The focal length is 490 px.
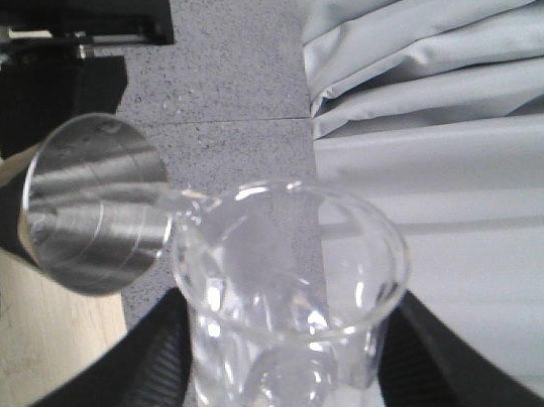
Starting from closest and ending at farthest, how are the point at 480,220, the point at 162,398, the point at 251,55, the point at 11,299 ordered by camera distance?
the point at 162,398, the point at 11,299, the point at 251,55, the point at 480,220

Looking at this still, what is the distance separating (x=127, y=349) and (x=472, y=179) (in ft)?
1.601

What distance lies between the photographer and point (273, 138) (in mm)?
500

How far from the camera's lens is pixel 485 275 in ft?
1.753

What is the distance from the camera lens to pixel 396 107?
510mm

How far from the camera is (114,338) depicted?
0.300 meters

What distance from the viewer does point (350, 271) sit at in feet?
0.408

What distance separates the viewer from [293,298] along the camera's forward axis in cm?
11.9

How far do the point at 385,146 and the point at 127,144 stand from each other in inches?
16.91

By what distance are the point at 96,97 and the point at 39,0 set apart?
0.030 meters

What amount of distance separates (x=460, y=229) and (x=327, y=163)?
0.168m

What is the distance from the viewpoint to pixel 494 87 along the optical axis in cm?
45.7

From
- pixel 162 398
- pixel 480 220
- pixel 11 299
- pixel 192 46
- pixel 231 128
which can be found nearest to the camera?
pixel 162 398

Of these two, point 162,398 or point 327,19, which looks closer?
point 162,398

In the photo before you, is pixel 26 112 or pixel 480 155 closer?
pixel 26 112

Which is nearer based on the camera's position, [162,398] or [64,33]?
[162,398]

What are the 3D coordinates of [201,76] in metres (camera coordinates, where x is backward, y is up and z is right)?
(-0.407, 0.105, -0.058)

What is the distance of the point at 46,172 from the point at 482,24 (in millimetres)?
443

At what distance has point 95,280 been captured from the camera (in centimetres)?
12.8

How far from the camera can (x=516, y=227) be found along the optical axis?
52.6 cm

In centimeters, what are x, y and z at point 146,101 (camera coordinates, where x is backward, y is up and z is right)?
(-35.3, 7.3, -8.8)

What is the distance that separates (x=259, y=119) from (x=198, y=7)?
0.118 metres

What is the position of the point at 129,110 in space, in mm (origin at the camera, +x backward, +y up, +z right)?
(-339, 63, -96)
